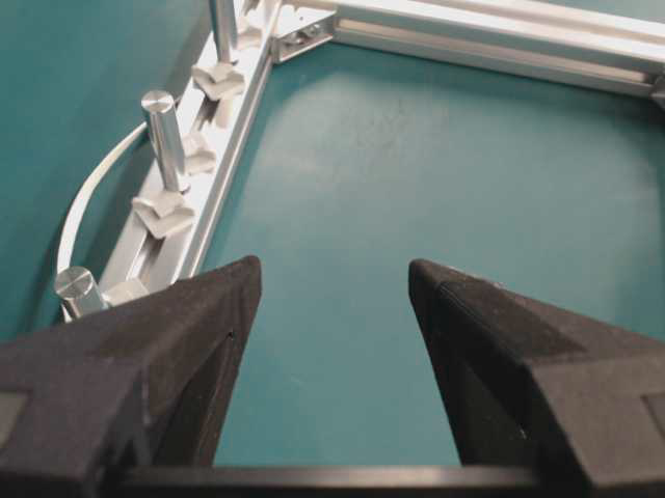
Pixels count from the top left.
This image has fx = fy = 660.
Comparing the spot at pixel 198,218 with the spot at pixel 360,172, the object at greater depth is the spot at pixel 360,172.
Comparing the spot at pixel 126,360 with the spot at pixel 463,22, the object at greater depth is the spot at pixel 463,22.
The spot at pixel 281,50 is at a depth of 36 centimeters.
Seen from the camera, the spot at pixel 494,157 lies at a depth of 35 centimeters.
